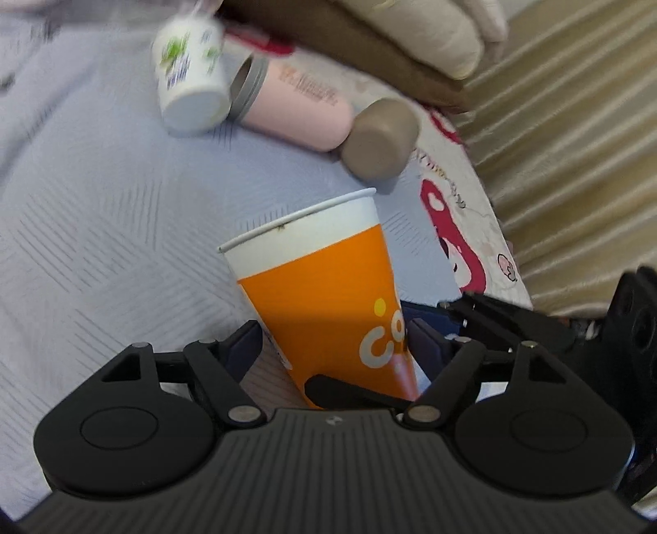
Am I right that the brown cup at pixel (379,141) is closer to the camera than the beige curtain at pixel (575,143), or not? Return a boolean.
True

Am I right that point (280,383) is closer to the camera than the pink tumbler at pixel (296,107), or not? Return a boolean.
True

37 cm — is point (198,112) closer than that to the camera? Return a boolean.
True

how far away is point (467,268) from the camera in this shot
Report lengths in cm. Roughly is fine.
47 cm.

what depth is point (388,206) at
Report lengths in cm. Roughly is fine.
34 cm.

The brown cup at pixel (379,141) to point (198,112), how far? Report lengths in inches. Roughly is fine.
7 in.

